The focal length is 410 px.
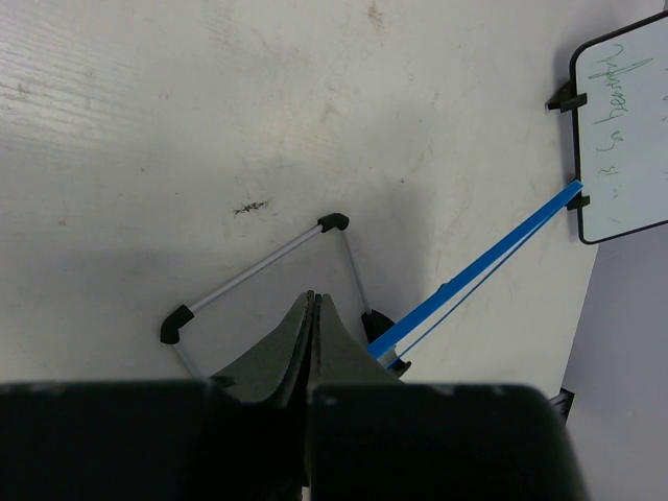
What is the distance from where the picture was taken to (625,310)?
0.735m

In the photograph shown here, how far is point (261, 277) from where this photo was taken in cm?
29.1

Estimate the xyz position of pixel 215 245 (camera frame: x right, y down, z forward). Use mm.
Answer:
(-75, -6, 263)

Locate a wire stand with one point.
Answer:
(252, 269)

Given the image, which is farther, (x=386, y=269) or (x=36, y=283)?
(x=386, y=269)

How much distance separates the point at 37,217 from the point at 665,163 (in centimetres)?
67.9

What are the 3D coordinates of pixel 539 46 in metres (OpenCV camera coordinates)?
(0.231, -0.232, 0.452)

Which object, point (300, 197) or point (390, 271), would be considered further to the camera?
point (390, 271)

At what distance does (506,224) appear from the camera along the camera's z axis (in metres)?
0.498

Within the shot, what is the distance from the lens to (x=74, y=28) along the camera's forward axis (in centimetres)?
19.2

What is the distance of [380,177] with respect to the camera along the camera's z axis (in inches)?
13.49

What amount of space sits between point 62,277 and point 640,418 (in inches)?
35.25

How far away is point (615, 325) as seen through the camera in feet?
2.453

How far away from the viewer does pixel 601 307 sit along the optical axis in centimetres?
76.6

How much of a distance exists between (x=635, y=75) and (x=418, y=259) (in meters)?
0.345

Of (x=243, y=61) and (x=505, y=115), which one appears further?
(x=505, y=115)

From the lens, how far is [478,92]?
0.402 metres

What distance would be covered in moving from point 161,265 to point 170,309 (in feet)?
0.095
